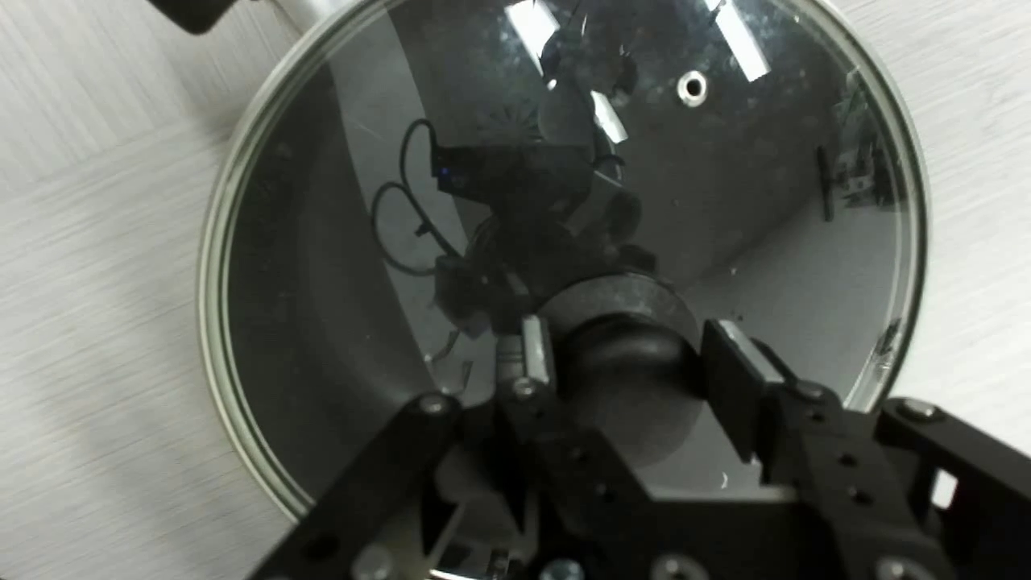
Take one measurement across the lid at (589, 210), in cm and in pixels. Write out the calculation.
True size ≈ 25.3 cm
Edges: (201, 283), (916, 149)
Size in the image = sqrt((916 - 201)^2 + (283 - 149)^2) = 727 px
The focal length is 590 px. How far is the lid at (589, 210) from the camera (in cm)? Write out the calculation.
Depth = focal length * true size / size in the image = 590 * 25.3 / 727 = 20.5 cm
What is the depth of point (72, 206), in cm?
26.1
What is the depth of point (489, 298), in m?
0.209
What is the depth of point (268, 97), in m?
0.188
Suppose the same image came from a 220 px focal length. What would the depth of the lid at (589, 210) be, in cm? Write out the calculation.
Depth = focal length * true size / size in the image = 220 * 25.3 / 727 = 7.7 cm
